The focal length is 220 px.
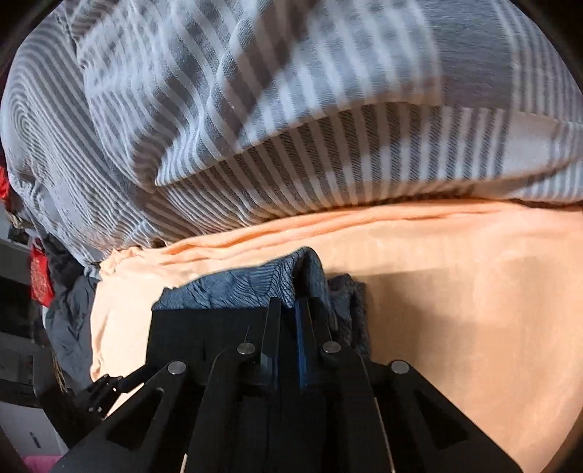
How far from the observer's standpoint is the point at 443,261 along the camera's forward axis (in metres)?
0.16

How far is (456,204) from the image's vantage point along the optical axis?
16.1 cm

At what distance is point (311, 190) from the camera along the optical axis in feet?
0.59

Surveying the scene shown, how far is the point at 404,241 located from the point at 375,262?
0.114 feet

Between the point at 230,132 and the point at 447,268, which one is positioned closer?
the point at 230,132

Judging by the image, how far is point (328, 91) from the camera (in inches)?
3.53

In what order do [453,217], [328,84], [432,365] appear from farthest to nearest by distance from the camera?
[453,217] → [432,365] → [328,84]

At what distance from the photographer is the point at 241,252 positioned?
0.28 m

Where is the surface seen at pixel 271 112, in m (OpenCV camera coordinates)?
(-0.008, -0.073, 0.106)

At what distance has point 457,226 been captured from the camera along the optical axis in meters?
0.16

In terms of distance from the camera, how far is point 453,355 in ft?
0.43

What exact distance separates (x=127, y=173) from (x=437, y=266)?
319mm

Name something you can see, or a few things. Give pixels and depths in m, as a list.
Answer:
- grey-and-white striped duvet (291, 120): 0.105 m

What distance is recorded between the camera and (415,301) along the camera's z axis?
0.17 meters

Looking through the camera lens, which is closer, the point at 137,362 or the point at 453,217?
the point at 453,217

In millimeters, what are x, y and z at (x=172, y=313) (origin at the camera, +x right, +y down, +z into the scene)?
(-122, 71, 215)

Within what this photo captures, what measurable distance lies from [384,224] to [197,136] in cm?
17.5

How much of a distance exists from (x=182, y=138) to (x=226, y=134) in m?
0.05
